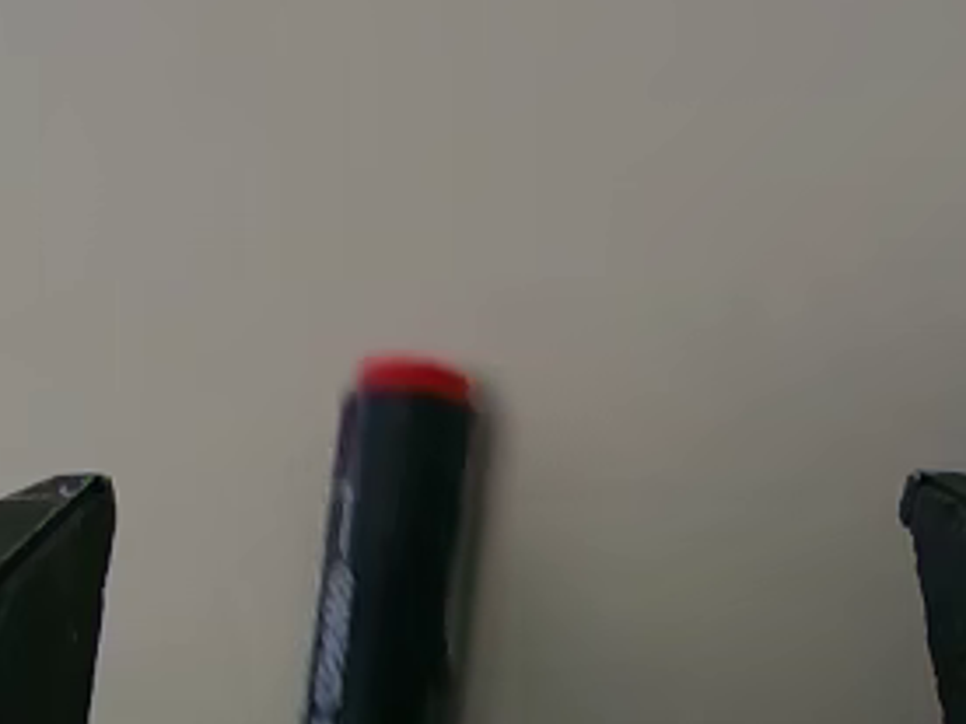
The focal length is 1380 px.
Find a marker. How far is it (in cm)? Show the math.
Position in the image: (376, 690)
Opposite edges: (308, 690), (447, 705)
Size in pixels = √((447 − 308)² + (705 − 690)²) = 140 px
Real size ≈ 1.7 cm
Depth = focal length × real size / size in pixels = 1380 × 1.7 / 140 = 16.8 cm
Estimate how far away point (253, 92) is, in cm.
21.4
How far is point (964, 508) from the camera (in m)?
0.11
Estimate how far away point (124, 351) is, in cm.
20.2
